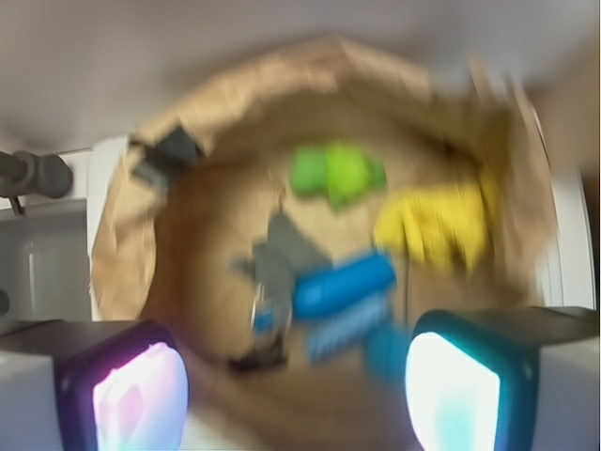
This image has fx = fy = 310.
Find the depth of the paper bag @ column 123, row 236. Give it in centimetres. ~16.3 centimeters
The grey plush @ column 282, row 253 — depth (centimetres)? ~21.8 centimeters
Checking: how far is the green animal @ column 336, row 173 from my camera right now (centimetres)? ~23.0 centimeters
